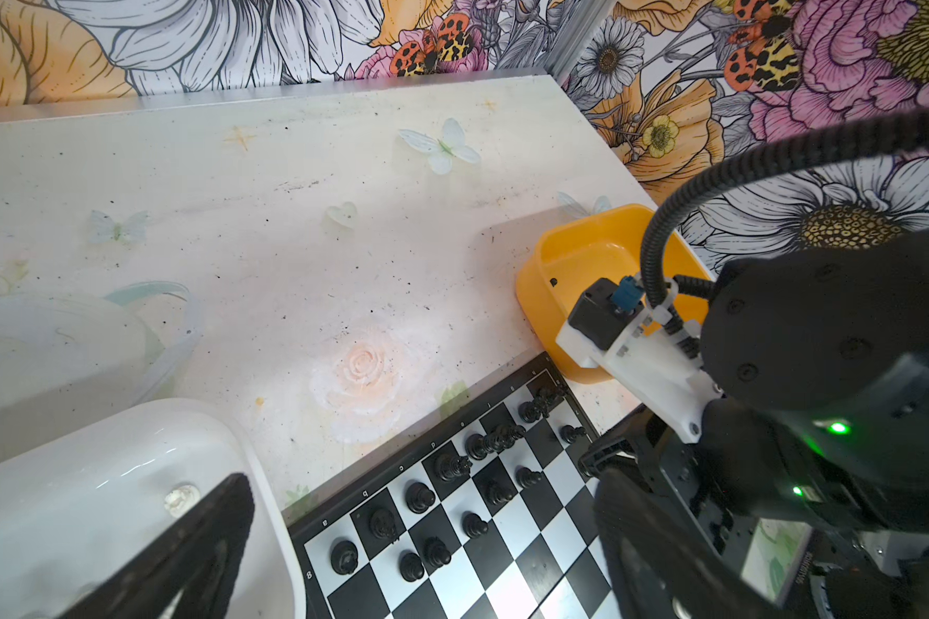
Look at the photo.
**Question:** is the white tray at (73, 508) left of the jaws
**Answer:** yes

**Question:** wrist view, fingers at the white tray at (73, 508), up or down?
**Answer:** down

**Question:** Estimate the camera's range to the white tray at (73, 508). [mm] A rough figure will do. Leave out the unit.
**Answer:** 221

